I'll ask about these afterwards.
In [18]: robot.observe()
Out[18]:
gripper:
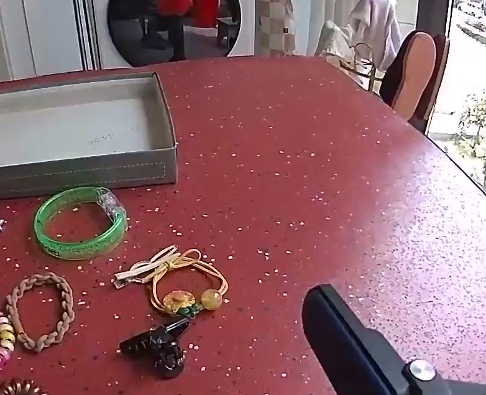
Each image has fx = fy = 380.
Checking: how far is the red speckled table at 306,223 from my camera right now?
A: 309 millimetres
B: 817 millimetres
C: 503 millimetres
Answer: A
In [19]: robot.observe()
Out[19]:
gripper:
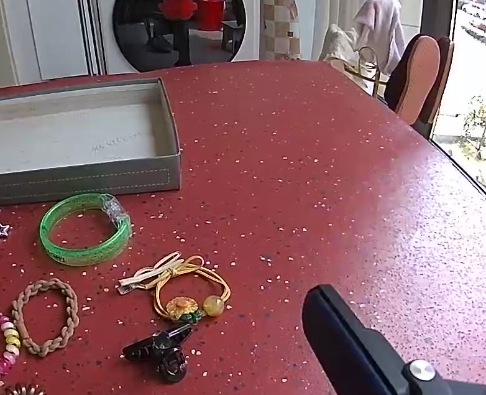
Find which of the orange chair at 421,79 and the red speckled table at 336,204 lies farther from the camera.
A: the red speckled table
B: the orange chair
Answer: B
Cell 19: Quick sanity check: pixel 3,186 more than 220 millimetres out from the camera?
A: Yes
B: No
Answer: A
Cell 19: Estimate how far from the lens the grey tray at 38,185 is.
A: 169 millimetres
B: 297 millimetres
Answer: B
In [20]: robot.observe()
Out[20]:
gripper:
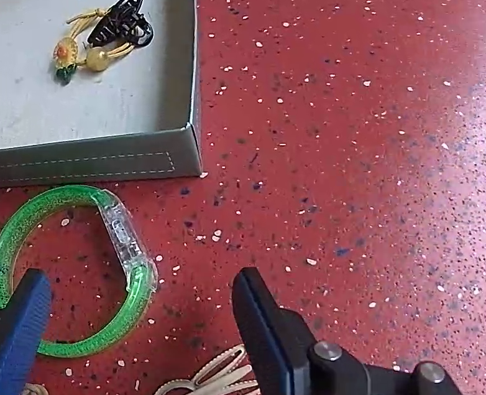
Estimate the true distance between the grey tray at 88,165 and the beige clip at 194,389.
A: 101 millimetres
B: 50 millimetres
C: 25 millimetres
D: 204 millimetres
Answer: A
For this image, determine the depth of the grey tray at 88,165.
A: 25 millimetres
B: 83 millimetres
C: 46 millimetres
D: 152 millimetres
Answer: D
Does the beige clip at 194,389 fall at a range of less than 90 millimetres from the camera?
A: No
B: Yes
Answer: A
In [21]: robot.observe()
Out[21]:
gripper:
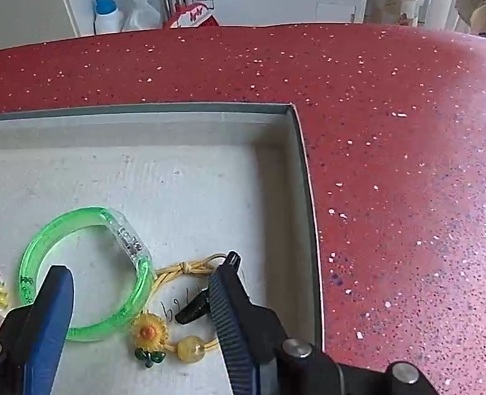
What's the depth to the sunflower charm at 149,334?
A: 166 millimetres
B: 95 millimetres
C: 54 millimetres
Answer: A
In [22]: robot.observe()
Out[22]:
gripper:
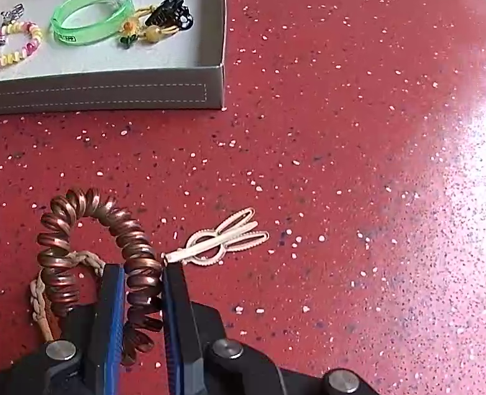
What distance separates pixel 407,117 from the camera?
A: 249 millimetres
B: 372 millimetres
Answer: A
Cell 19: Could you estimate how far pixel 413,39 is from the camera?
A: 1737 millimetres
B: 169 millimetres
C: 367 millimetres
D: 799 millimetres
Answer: D
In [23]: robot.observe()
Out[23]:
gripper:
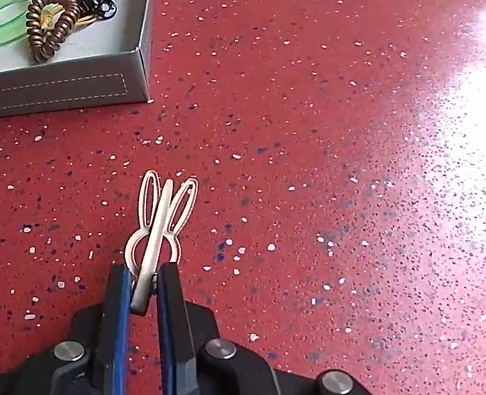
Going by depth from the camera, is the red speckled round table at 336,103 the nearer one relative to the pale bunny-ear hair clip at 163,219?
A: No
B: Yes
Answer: A
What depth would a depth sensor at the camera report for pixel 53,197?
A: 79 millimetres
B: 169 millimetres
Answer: B
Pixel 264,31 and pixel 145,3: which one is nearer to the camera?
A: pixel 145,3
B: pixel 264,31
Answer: A
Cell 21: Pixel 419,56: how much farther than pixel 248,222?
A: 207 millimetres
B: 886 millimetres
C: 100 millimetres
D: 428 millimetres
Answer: C
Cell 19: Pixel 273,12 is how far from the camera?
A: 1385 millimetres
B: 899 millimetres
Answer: A
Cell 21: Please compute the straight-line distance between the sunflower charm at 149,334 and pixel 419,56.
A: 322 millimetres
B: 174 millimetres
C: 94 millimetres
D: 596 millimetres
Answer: A
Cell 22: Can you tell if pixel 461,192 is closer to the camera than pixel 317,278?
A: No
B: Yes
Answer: A
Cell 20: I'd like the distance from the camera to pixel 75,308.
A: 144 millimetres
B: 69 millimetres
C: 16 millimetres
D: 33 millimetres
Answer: A
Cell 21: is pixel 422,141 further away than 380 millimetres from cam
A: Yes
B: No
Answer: B
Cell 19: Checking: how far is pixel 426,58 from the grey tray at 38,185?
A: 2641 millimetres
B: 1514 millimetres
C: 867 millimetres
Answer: C
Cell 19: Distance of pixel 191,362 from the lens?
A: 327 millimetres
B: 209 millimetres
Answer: B
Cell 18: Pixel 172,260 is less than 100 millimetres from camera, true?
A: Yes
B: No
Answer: B
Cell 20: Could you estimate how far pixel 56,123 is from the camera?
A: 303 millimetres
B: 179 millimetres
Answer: B
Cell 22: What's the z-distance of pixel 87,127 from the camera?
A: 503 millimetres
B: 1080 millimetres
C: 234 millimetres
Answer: C
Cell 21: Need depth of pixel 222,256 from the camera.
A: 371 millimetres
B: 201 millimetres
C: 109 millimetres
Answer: B
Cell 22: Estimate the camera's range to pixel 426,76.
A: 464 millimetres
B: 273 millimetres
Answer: B
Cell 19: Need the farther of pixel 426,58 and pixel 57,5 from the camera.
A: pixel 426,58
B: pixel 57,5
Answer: B
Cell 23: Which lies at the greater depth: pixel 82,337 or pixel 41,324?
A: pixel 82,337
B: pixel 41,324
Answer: B
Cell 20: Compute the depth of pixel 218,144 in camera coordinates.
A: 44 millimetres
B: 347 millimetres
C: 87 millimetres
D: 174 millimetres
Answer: D
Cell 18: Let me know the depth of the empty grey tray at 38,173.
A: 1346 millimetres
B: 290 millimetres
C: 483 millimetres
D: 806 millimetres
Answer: B
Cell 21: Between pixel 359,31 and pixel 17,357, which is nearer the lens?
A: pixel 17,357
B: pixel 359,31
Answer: A
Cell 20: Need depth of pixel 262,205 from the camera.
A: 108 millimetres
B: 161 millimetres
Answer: B
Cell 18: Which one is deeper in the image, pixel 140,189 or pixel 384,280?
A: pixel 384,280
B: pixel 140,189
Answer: B
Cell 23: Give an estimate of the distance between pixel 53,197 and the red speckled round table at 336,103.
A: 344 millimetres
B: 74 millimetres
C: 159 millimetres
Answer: C
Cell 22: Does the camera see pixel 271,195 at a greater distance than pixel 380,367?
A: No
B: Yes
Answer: B
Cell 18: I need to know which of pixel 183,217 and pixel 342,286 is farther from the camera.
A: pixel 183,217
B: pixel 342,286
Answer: A
